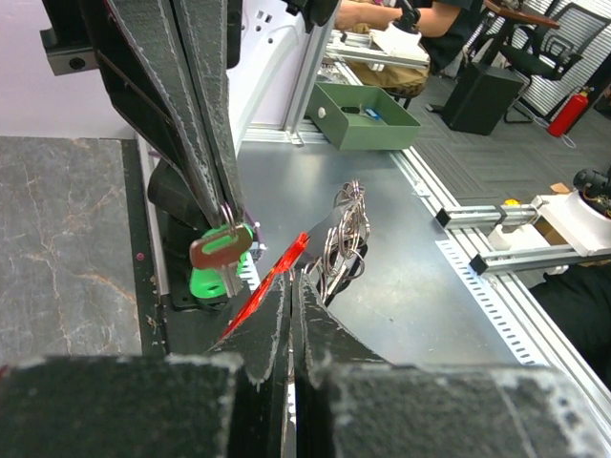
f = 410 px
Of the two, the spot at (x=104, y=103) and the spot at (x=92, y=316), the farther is the spot at (x=104, y=103).
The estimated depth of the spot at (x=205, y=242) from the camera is 5.9 inches.
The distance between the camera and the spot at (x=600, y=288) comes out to 31.6 inches.
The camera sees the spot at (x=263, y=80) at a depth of 17.3 inches.
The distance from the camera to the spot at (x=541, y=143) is 135.6 inches.
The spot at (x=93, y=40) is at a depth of 5.7 inches.
